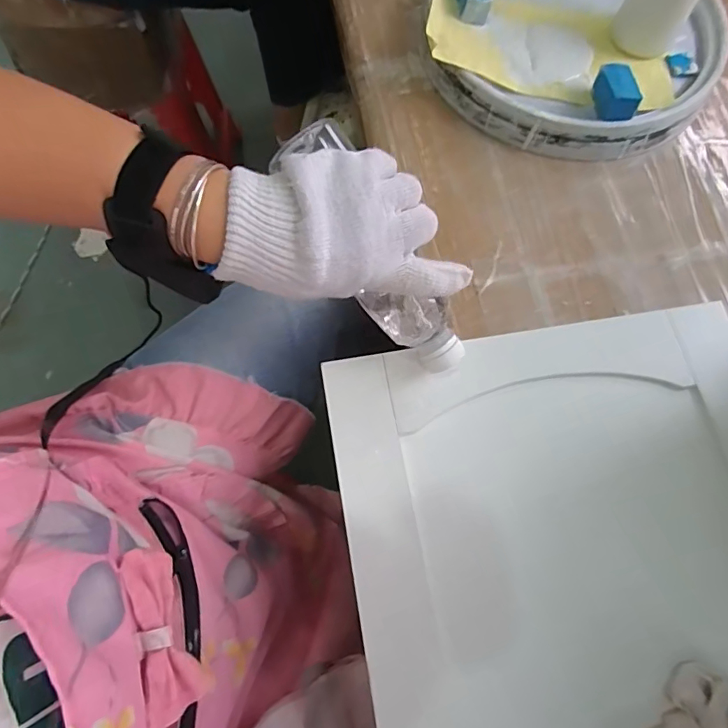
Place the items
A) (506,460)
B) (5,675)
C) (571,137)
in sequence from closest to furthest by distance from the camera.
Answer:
(5,675) < (506,460) < (571,137)

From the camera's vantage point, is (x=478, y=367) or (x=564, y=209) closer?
(x=478, y=367)

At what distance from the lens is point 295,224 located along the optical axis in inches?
10.62

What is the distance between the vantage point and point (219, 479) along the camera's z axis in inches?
17.77

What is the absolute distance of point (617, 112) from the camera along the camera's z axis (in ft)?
1.42

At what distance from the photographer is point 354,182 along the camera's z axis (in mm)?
278

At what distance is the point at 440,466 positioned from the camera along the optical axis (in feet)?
1.20

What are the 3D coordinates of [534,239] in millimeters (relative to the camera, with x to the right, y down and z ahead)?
(154, -112, 436)

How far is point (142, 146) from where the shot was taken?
26.2 cm

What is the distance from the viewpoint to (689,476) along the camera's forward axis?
0.37 m

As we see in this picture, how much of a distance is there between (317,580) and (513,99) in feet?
1.71

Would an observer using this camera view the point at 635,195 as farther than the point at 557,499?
Yes

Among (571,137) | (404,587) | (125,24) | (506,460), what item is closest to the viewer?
(404,587)

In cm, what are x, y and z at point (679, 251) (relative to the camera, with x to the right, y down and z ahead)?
(28.1, -10.1, 43.2)

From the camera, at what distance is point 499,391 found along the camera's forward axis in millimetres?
381

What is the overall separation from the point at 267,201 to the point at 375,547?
0.790 feet

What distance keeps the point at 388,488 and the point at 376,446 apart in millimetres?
32

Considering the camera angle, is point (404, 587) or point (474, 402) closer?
point (404, 587)

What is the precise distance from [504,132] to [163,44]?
2.462ft

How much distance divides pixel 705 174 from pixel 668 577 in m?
0.37

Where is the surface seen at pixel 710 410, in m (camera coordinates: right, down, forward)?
(0.270, 0.036, 0.377)

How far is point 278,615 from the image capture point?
45.4cm

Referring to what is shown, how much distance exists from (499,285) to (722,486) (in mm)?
227
